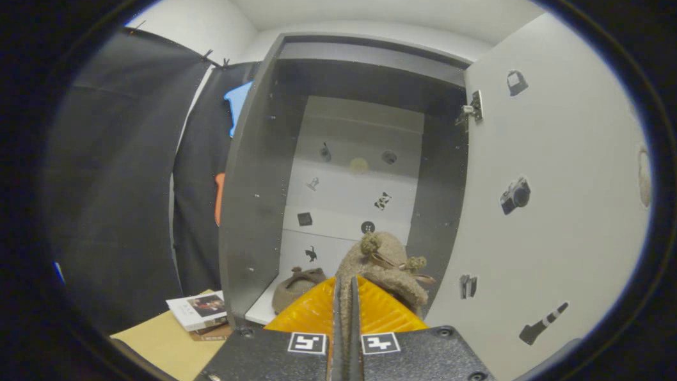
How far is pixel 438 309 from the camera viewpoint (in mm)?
250

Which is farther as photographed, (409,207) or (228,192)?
(409,207)

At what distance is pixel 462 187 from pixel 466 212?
49 millimetres

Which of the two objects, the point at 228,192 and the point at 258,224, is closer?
the point at 228,192

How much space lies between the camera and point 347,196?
54.9 centimetres

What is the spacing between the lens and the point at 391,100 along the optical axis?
0.494 meters

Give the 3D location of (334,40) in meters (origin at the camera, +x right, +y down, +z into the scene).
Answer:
(-0.009, -0.330, 0.290)

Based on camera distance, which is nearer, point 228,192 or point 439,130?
point 228,192

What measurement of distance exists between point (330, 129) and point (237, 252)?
432 mm

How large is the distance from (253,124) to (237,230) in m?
0.194

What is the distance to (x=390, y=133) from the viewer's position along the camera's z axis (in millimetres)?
553

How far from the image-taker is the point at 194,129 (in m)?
0.801

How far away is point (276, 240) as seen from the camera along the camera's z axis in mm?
497

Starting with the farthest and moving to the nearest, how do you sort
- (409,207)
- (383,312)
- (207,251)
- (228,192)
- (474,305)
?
1. (207,251)
2. (409,207)
3. (228,192)
4. (474,305)
5. (383,312)

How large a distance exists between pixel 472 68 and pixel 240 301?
0.663m

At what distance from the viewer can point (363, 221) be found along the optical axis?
54.4 cm

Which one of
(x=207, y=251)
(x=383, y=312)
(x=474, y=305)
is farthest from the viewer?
(x=207, y=251)

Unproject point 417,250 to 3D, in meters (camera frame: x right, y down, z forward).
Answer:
(0.183, 0.158, 0.436)

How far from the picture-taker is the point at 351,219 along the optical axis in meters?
0.545

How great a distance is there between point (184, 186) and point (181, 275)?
57.6 cm

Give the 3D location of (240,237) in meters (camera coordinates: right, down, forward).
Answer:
(-0.164, 0.088, 0.307)

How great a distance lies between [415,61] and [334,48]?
0.508 ft

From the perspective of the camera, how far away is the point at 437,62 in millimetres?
290
